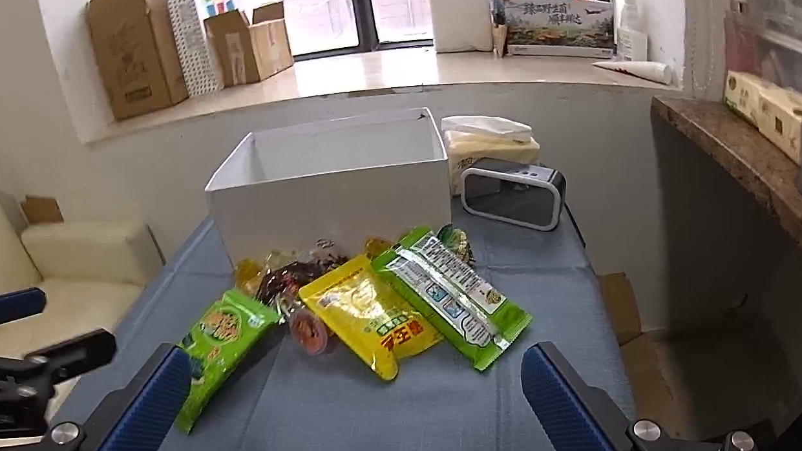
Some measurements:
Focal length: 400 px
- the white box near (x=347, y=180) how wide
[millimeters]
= 281
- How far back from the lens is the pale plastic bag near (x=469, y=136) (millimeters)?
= 546
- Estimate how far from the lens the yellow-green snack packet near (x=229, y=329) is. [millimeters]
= 369
